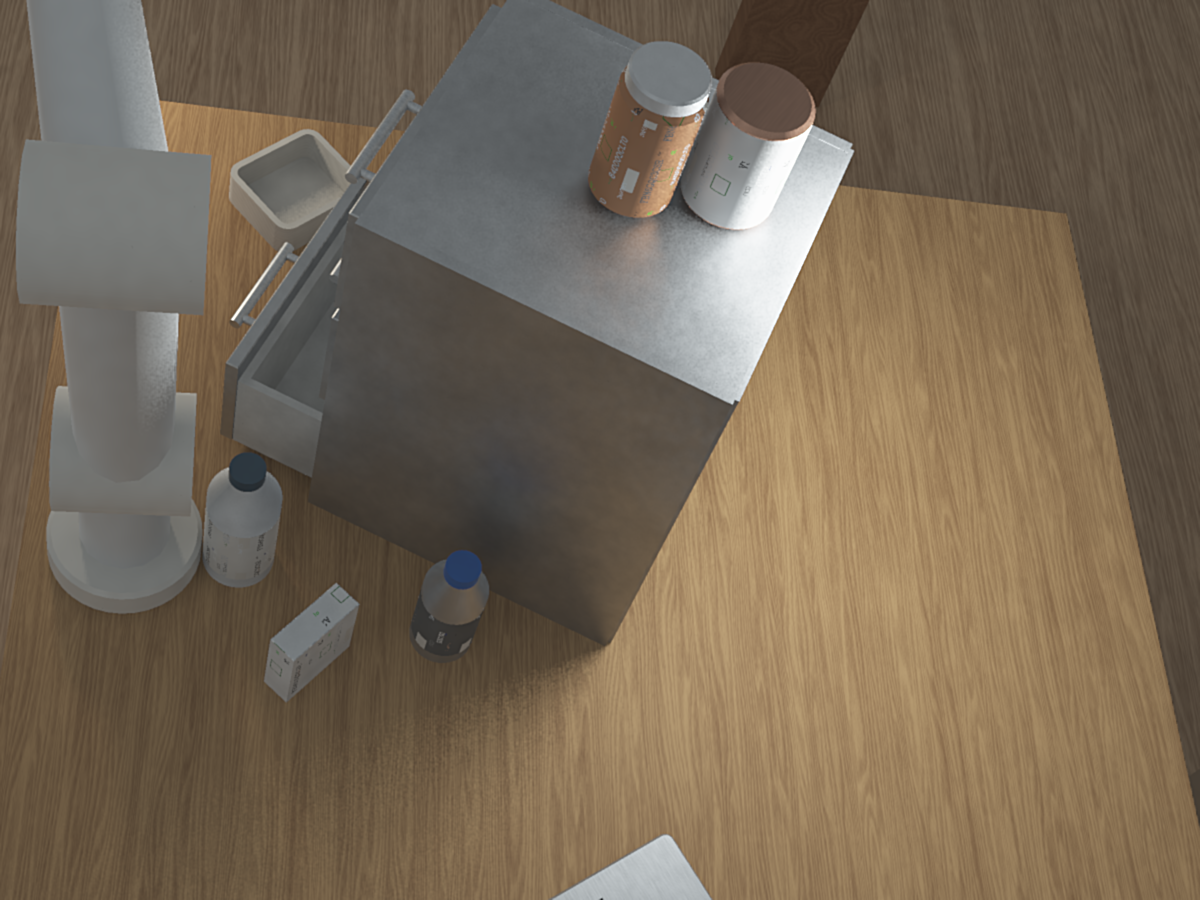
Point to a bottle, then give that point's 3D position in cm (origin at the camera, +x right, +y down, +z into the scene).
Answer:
(449,608), at (-12.5, 13.2, 147.1)

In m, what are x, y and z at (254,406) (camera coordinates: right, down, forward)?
(-0.302, -0.038, 1.549)

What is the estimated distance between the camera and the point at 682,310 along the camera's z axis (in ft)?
4.239

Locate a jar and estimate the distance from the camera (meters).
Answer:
(650, 129), 1.240 meters

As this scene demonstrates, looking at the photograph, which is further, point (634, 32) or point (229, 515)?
point (634, 32)

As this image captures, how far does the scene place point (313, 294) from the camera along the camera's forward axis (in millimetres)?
1612

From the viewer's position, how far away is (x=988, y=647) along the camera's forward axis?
5.527 ft

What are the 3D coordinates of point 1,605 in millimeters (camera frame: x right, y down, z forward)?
(-770, 200, 2279)

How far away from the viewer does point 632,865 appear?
1.480 meters

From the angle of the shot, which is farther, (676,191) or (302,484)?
(302,484)

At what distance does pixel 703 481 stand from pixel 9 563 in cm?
106.4

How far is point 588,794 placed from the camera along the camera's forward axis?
1517 mm

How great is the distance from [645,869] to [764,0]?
5.763ft

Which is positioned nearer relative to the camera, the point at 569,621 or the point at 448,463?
the point at 448,463

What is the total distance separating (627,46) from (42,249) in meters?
0.568

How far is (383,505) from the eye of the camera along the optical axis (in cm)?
155.6

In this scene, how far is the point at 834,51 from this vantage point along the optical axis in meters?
2.956

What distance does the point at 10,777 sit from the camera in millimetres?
1416

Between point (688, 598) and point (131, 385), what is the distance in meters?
0.623
